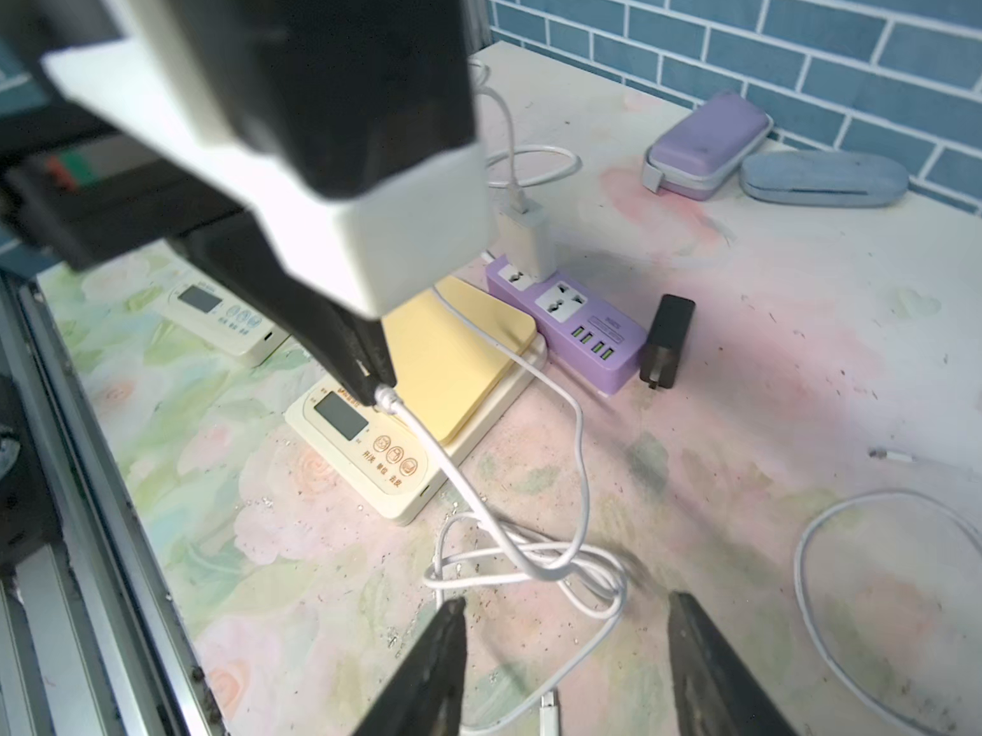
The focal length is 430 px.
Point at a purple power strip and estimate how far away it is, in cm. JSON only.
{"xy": [594, 336], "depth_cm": 34.3}
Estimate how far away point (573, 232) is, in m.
0.461
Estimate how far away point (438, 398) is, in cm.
31.7
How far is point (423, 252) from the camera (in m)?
0.072
